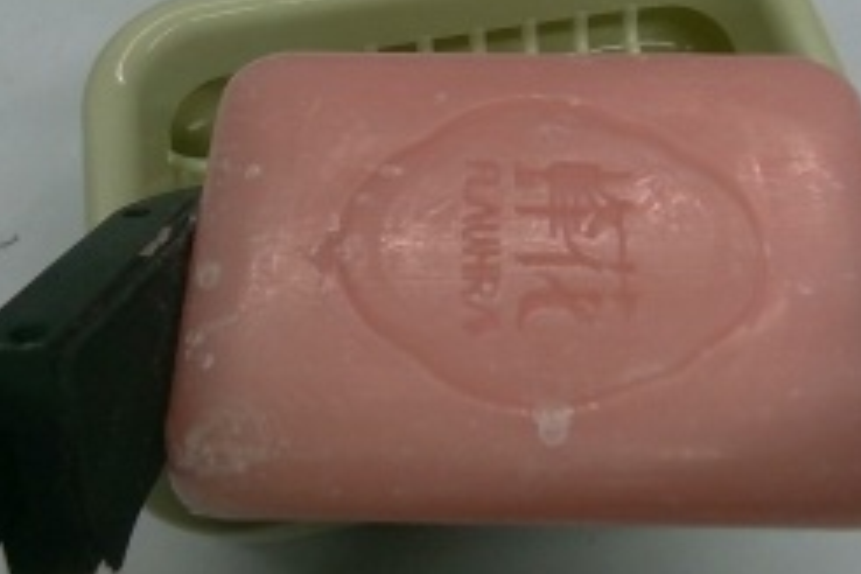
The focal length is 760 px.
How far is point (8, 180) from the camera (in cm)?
14.5
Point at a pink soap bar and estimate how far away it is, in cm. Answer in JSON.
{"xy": [547, 306], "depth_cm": 6.9}
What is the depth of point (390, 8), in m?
0.130
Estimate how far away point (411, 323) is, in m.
0.069
